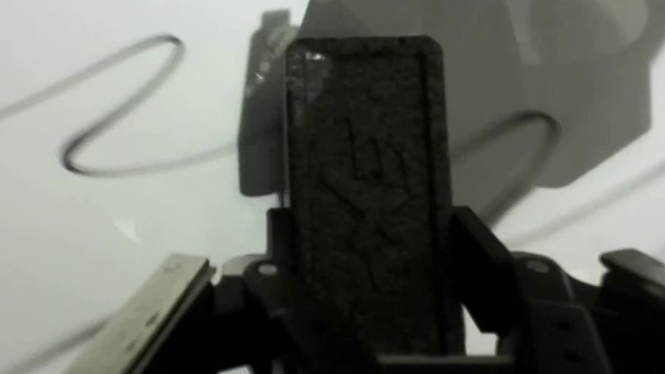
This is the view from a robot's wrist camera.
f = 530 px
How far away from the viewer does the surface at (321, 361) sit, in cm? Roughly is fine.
Maybe 9 centimetres.
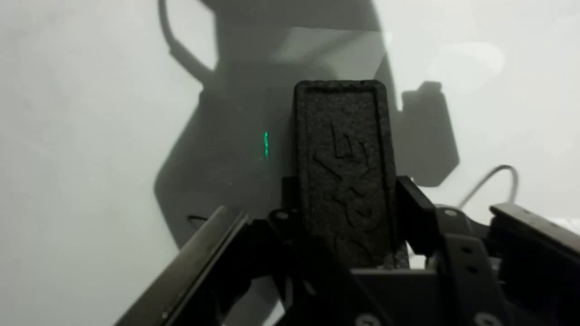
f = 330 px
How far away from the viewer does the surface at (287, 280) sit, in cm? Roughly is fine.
Maybe 11 centimetres.
